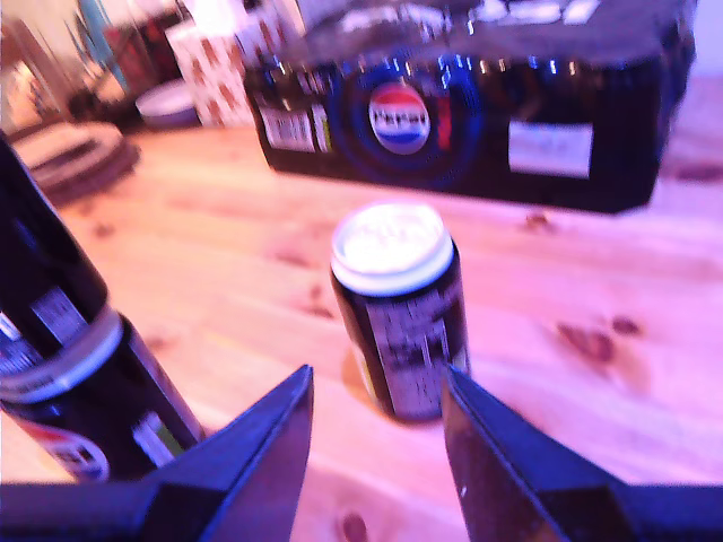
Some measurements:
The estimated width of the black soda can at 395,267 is 6 centimetres.
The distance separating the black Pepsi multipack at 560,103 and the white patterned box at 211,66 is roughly 47 centimetres.
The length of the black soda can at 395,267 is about 12 centimetres.
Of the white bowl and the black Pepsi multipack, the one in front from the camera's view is the black Pepsi multipack.
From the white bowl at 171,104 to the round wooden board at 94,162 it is 18 centimetres.
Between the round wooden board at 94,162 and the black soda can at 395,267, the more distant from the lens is the round wooden board.
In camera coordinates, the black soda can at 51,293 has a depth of 21 centimetres.
